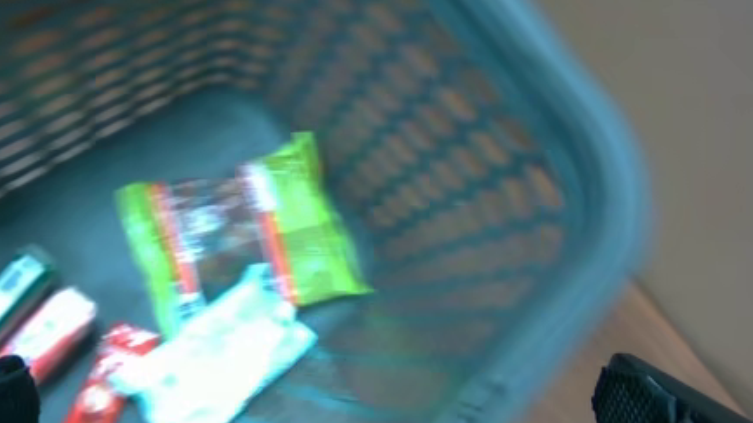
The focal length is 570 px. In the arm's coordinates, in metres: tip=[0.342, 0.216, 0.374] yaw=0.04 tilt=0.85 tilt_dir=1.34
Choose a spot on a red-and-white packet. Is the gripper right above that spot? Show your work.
Red-and-white packet: pixel (127, 342)
Going straight down, the gripper lands at: (174, 392)
Gap right in the image ≈ -0.036 m
Gap up in the image ≈ 0.034 m
Image right, in the arm's axes = (cos(yaw), sin(yaw)) = (cos(0.04), sin(0.04)) = (0.999, 0.040)
Image up, in the arm's axes = (-sin(yaw), cos(yaw)) = (-0.040, 0.999)
Move = gap right × image right + gap up × image up = -0.036 × (0.999, 0.040) + 0.034 × (-0.040, 0.999) = (-0.037, 0.033) m
New position = tip + move = (0.342, 0.216) + (-0.037, 0.033) = (0.305, 0.249) m
Length of the move = √((-0.037)² + 0.033²) = 0.050 m
Lined up (within 0.02 m)? 0.050 ≥ 0.02, so no
